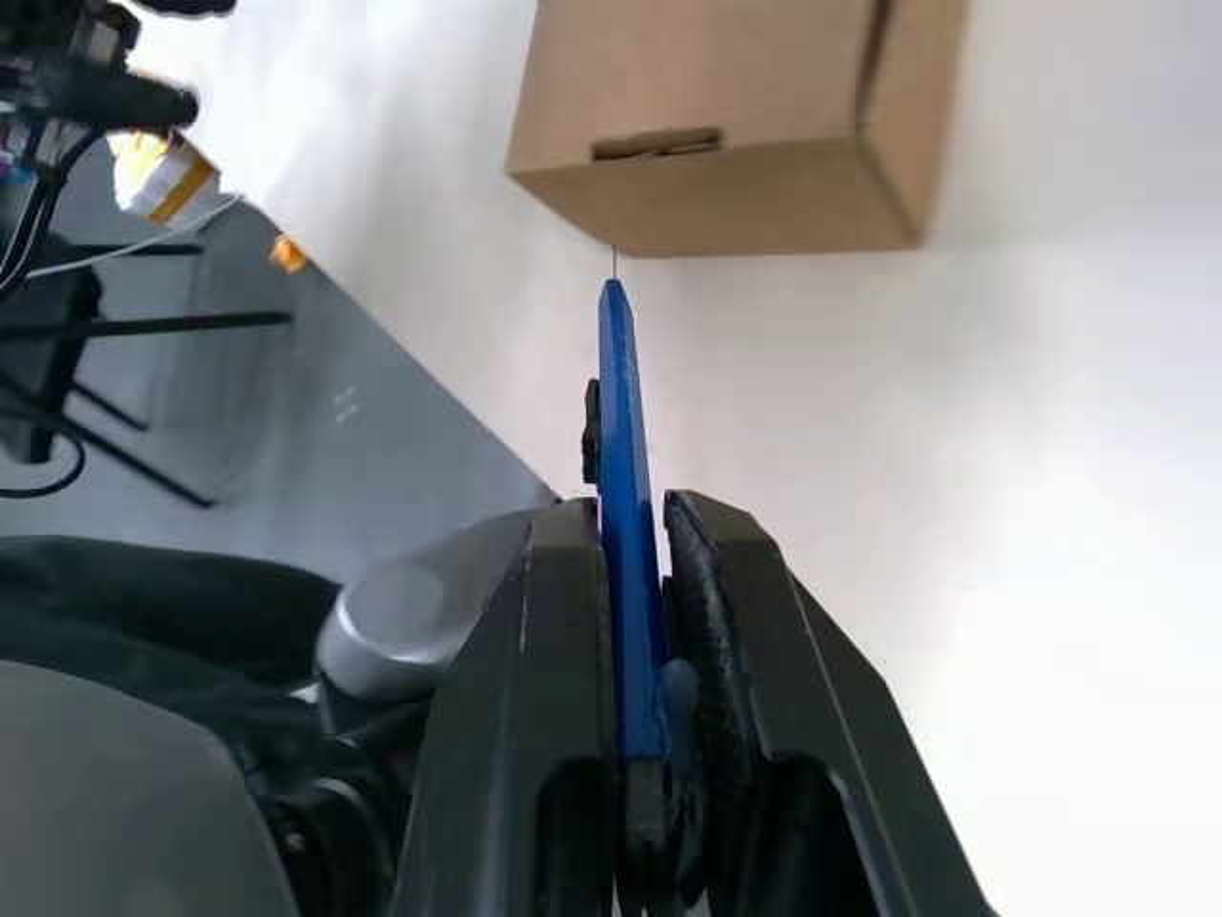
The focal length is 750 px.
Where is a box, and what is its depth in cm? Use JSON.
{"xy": [684, 125], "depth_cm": 17.0}
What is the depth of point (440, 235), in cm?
30.6
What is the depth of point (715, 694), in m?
0.07
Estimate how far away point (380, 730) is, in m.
0.36
